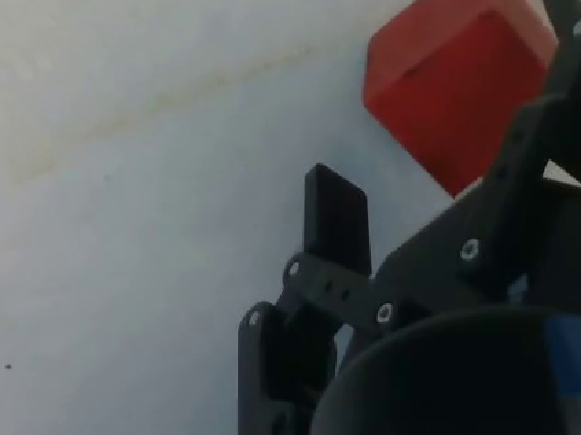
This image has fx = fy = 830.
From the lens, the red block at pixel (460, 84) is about 9.5 inches away.
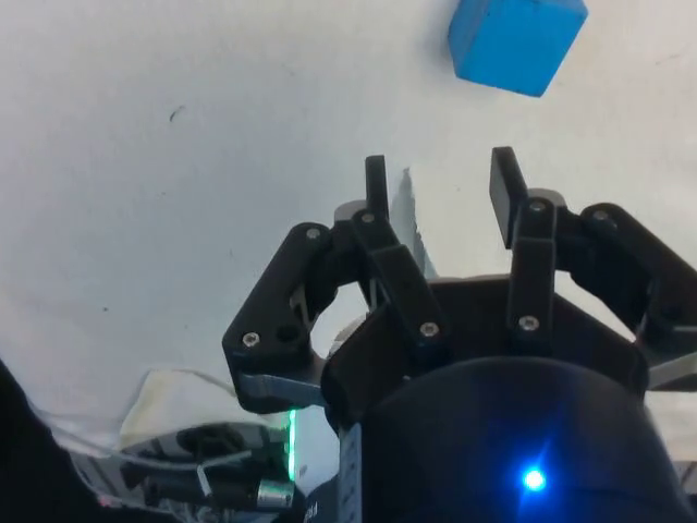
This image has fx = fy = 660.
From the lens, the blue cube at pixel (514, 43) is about 13.0 inches away.
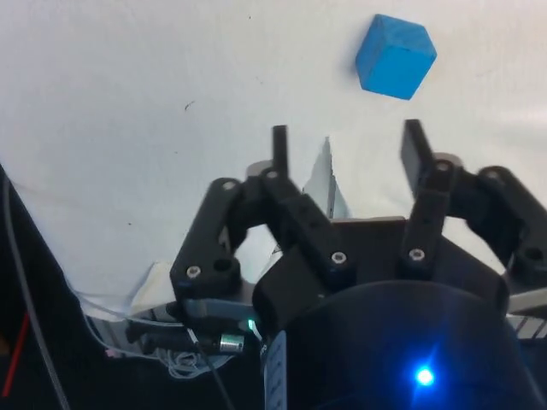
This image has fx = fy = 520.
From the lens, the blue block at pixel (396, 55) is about 17.6 inches away.
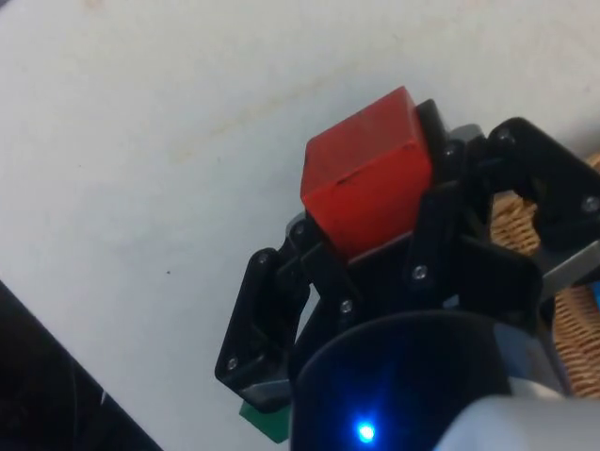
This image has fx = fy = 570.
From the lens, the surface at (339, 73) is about 15.0 inches away.
